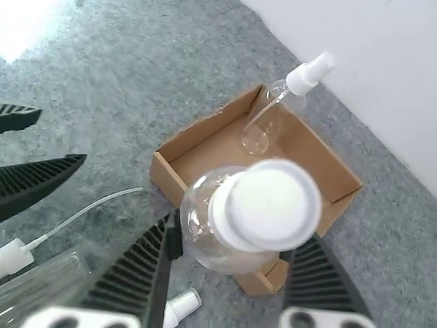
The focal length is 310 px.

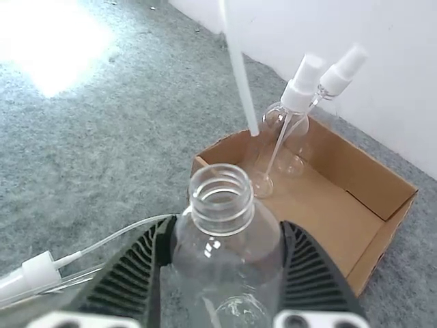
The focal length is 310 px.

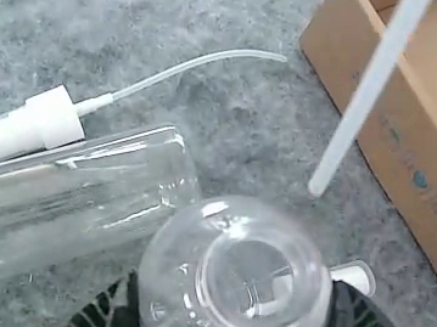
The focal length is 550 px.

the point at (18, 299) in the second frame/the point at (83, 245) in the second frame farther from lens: the point at (83, 245) in the second frame
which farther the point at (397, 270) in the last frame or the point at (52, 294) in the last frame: the point at (397, 270) in the last frame
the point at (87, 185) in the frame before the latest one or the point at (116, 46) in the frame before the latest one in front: the point at (87, 185) in the frame before the latest one
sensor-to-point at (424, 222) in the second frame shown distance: 36 centimetres
